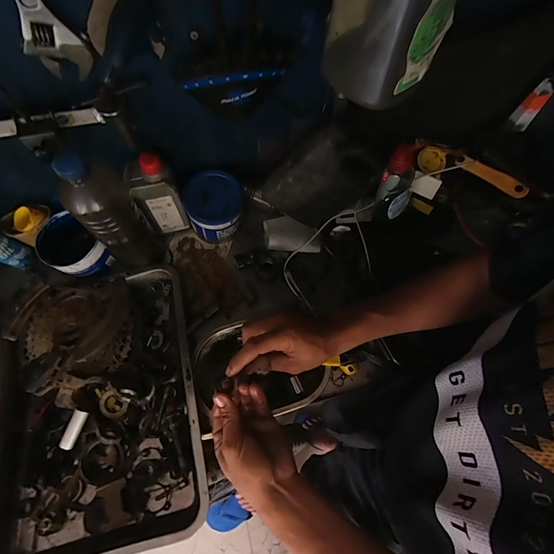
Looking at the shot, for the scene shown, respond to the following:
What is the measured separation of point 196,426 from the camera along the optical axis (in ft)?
1.46

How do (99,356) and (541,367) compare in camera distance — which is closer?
(541,367)

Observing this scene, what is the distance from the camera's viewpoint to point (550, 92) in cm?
56.5

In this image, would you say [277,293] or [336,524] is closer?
[336,524]

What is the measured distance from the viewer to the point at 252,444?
370mm

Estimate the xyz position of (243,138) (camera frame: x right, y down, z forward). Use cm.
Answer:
(-5.5, -23.0, 53.7)

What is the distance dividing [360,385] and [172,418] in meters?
0.30

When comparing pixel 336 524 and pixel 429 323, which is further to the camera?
pixel 429 323

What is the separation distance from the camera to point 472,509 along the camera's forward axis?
0.855 feet

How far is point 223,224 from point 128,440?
365mm

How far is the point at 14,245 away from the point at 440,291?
0.68 metres

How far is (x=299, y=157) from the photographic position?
1.658ft

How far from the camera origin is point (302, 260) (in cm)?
62.2

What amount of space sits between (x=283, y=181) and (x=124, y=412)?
43.9cm

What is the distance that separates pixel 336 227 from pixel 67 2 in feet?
1.56

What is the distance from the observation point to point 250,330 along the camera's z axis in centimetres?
41.7

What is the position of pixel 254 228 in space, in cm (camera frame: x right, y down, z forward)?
(-4.4, -9.6, 63.9)

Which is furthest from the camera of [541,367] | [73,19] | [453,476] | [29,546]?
[29,546]

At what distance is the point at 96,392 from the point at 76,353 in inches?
3.32

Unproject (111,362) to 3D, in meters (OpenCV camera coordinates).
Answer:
(-0.262, 0.135, 0.513)

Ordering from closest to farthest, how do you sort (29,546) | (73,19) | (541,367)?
(541,367) < (73,19) < (29,546)

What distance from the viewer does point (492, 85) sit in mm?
527

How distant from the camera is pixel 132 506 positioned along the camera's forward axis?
1.424ft
